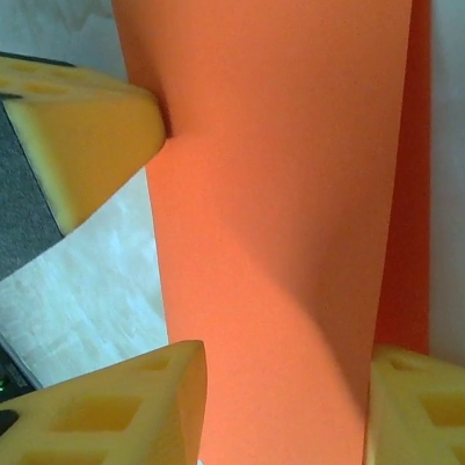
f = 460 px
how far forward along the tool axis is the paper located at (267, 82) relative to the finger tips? The paper located at (267, 82) is 3.2cm ahead.
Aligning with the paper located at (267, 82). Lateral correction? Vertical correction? Move 0.3cm left and 5.0cm up.
